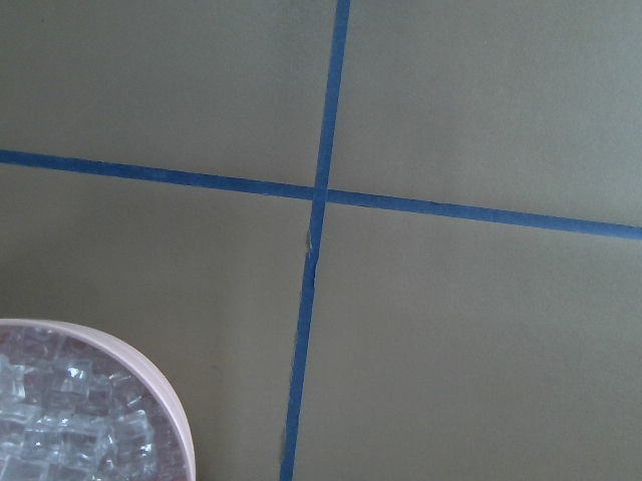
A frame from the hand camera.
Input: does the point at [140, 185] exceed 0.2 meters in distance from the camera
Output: Yes
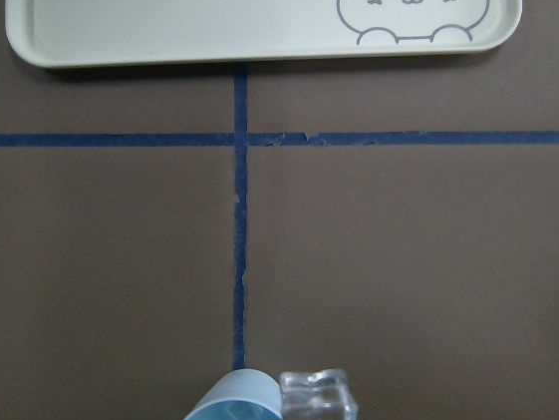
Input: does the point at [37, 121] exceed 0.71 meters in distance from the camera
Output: No
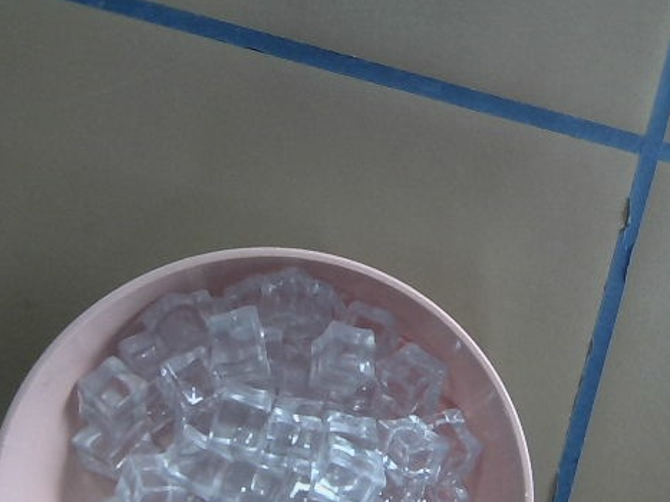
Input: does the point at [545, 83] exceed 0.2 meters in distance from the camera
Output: Yes
